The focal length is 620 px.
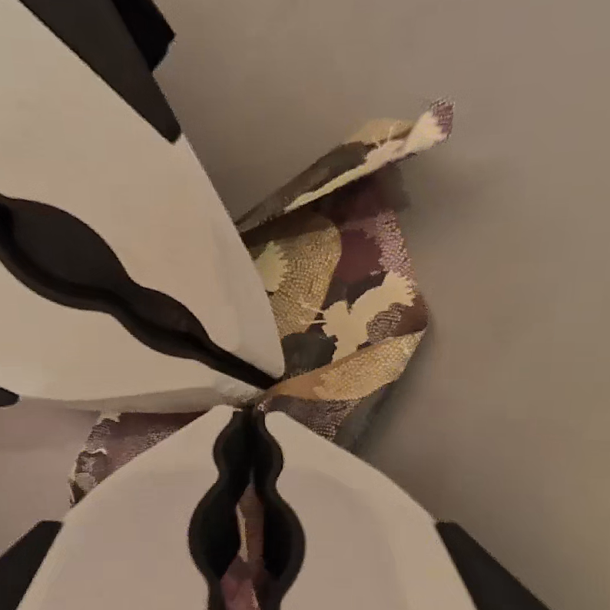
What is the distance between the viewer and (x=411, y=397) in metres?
0.142

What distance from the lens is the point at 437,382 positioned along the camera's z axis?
0.141 metres

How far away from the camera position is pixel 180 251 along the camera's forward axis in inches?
4.88

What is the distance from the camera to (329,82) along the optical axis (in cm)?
17.8
